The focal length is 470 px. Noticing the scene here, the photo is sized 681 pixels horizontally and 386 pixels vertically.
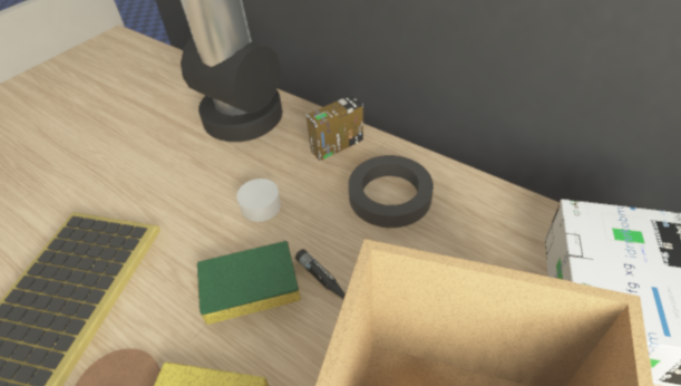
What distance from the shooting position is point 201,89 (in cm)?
70.5

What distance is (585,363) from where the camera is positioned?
0.392 metres

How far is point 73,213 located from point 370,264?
0.461 metres

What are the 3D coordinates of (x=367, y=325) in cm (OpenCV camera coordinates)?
(2.4, 11.8, 42.0)

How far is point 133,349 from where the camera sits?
1.644 feet

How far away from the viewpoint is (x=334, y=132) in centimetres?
67.4

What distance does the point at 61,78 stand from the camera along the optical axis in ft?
2.936

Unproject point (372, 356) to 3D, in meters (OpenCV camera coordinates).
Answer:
(0.033, 0.168, 0.483)

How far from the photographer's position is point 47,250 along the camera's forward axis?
23.00 inches

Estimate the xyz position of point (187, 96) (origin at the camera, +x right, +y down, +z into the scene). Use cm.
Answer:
(-27.3, -17.2, 83.0)

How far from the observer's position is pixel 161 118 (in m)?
0.789

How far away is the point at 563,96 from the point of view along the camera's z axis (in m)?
0.647

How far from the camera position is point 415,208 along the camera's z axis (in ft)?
1.935
